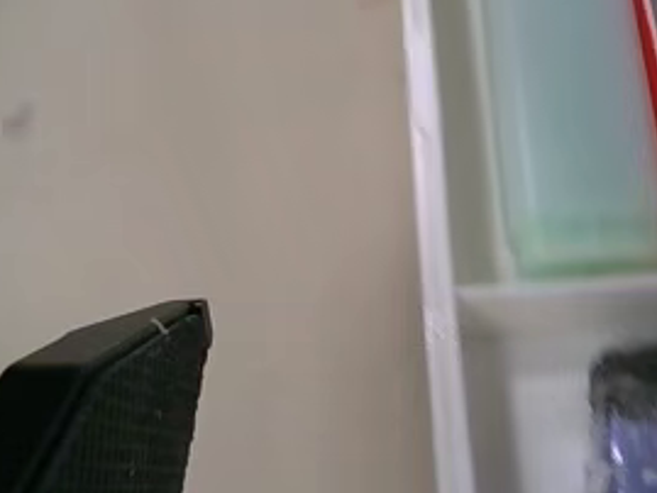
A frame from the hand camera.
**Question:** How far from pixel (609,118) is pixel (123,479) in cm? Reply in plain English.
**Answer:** The actual distance between pixel (123,479) and pixel (609,118) is close to 10.5 cm.

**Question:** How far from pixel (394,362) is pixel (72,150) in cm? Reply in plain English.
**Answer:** The actual distance between pixel (72,150) and pixel (394,362) is close to 7.0 cm.

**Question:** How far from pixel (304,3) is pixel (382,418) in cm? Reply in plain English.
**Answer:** The actual distance between pixel (382,418) and pixel (304,3) is close to 8.5 cm.

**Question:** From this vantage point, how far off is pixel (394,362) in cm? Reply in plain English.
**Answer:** The camera's distance to pixel (394,362) comes out to 15.2 cm.

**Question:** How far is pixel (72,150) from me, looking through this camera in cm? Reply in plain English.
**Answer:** The z-distance from the camera to pixel (72,150) is 17.7 cm.

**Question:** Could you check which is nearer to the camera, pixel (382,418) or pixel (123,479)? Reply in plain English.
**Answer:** Of pixel (382,418) and pixel (123,479), the camera is closer to pixel (123,479).

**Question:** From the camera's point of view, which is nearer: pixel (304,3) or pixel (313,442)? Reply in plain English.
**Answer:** Checking pixel (304,3) against pixel (313,442), the one with less depth is pixel (313,442).

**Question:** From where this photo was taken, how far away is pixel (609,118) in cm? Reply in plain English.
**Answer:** Pixel (609,118) has a depth from the camera of 15.4 cm.

